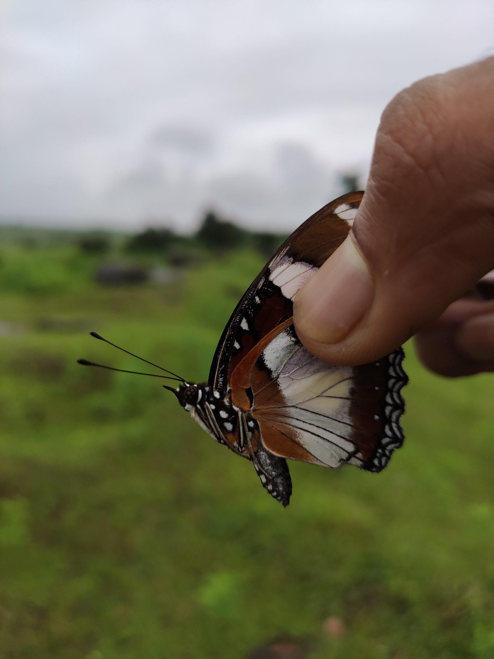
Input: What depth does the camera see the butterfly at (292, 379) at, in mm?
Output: 82 millimeters.
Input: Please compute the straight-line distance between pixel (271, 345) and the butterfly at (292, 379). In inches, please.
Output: 0.3 inches.
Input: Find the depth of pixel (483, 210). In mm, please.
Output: 68 millimeters.
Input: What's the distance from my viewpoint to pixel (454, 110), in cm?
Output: 6.4 centimeters.
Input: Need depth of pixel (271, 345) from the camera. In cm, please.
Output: 7.9 centimeters.
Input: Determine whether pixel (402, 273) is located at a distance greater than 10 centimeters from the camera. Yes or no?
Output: No.
